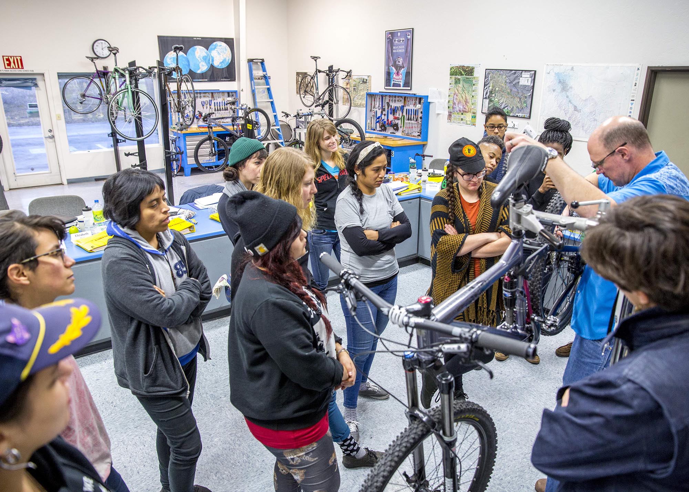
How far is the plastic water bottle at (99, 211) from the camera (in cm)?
381.2
